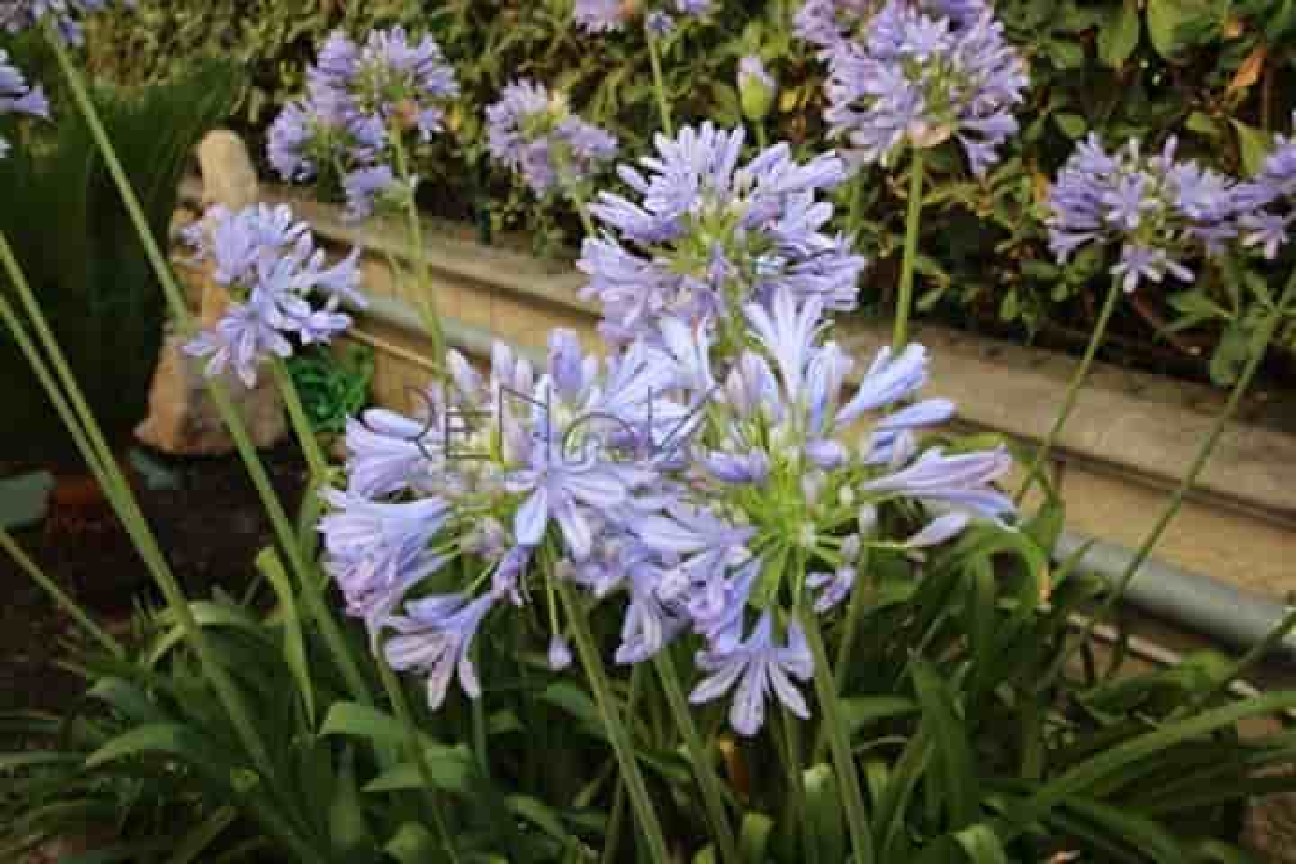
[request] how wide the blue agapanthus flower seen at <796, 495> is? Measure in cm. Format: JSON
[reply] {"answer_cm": 18.1}
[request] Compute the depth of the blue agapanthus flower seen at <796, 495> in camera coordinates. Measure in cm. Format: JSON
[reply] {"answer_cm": 82.6}
